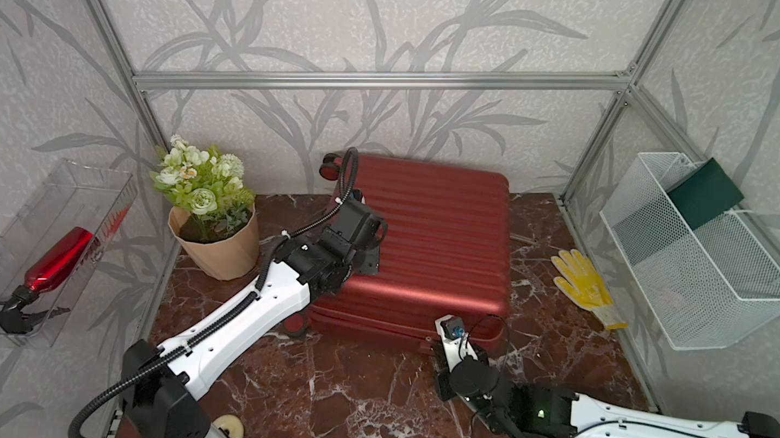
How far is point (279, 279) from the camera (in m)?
0.509
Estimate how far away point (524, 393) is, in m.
0.610
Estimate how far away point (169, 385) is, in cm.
41.1
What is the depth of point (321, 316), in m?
0.832
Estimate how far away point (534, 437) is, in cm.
54.8
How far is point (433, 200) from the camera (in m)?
0.897
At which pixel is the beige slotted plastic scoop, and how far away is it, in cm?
(519, 221), 117.8 cm
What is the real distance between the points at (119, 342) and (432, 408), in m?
0.731
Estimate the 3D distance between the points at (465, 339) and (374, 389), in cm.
31.0
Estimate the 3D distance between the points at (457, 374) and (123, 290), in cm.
80.5
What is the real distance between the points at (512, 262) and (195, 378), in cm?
87.9
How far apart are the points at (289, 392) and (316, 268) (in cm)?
46.0
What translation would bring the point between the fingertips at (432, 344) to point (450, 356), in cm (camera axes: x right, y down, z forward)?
1.1, -1.0, -10.6
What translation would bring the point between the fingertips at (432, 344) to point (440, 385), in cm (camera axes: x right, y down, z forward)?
-0.5, 3.9, -10.2
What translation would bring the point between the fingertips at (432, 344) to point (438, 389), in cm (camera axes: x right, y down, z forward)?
-0.9, 4.8, -10.0
